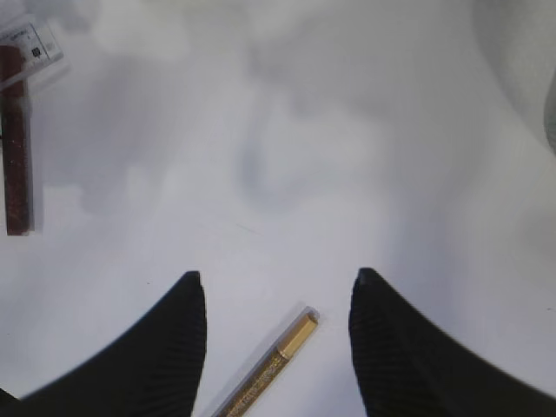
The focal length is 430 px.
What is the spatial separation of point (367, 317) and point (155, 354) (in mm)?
49

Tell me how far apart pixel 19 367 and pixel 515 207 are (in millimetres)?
379

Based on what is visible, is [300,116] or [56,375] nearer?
[300,116]

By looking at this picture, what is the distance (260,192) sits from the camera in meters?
0.300

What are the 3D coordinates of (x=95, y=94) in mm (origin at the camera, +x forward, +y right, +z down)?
(299, -128, -68)

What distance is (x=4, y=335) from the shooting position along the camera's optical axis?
324 millimetres

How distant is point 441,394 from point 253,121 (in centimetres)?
24.7

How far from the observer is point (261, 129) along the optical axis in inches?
11.61

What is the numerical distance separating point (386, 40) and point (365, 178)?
92 mm

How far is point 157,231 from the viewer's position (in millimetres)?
308

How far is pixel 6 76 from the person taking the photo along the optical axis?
293 mm

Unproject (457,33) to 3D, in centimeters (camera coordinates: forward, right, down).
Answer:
(28.0, 11.5, -10.3)

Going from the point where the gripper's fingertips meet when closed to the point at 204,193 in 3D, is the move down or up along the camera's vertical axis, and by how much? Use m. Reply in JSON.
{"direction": "up", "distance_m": 0.024}

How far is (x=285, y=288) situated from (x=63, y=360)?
0.177 metres

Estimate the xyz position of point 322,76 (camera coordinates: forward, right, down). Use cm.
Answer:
(28.8, 2.9, -7.8)

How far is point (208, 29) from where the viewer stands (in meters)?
0.289

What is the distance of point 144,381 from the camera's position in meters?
0.070

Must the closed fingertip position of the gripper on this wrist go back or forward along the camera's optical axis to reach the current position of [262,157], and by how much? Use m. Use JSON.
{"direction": "forward", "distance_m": 0.176}

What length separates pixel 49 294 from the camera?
318mm

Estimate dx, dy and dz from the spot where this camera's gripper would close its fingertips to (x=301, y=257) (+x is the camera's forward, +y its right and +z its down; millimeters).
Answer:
(182, 17, 21)

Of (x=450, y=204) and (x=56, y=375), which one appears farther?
(x=56, y=375)

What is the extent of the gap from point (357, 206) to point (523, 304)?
133 mm

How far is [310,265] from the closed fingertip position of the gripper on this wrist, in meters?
0.186

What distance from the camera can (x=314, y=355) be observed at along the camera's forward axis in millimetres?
311
